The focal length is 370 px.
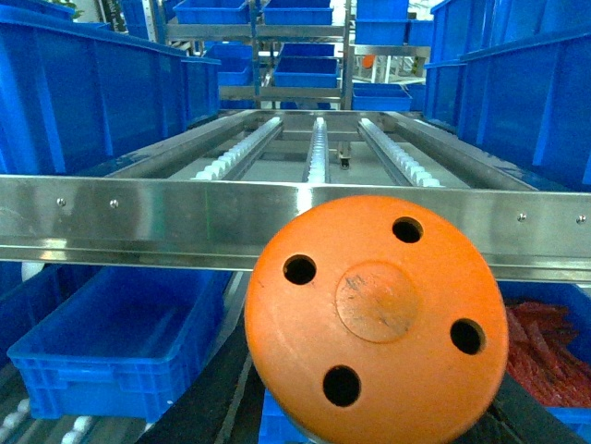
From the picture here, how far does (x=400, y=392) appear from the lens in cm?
6.1

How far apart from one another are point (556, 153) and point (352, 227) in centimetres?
47.6

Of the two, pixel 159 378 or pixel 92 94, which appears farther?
pixel 159 378

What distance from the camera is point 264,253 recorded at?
0.233ft

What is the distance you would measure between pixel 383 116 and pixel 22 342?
3.626 feet

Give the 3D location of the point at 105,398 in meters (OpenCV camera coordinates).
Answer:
(-0.379, 0.321, 0.709)

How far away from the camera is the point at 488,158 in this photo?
0.505m

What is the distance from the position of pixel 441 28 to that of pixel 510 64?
21.76 inches

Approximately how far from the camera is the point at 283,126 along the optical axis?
1200mm

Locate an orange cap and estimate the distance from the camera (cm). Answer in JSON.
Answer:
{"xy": [374, 319], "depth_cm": 6.3}

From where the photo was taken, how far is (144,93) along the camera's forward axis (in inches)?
23.79

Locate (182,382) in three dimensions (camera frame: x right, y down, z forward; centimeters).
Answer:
(-23.8, 29.8, 72.9)

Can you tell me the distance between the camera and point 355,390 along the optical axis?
0.063 m

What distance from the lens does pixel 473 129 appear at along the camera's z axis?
691 mm

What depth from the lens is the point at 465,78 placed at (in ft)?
2.356

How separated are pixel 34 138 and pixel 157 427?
41.6cm

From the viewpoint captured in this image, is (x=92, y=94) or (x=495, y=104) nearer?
(x=92, y=94)

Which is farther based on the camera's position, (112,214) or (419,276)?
(112,214)
